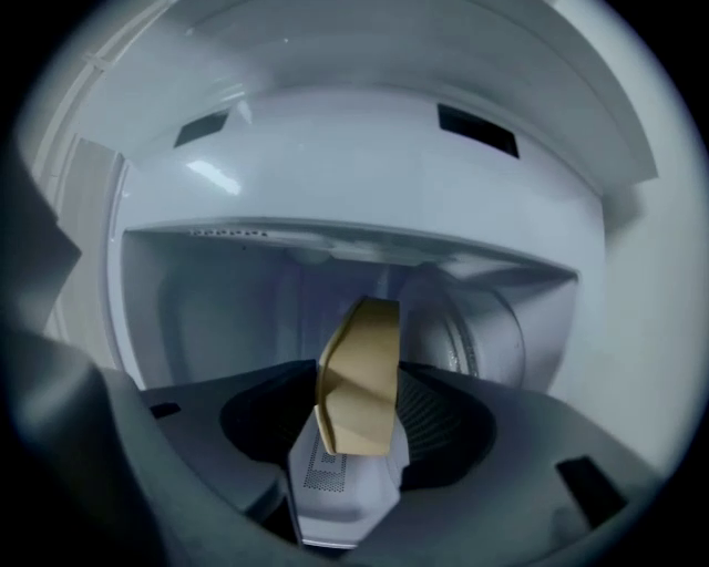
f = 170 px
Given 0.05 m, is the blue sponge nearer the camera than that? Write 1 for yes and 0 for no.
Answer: Not in view.
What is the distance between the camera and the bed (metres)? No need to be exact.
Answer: Bed not found.
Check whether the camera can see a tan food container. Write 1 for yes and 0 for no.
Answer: 1
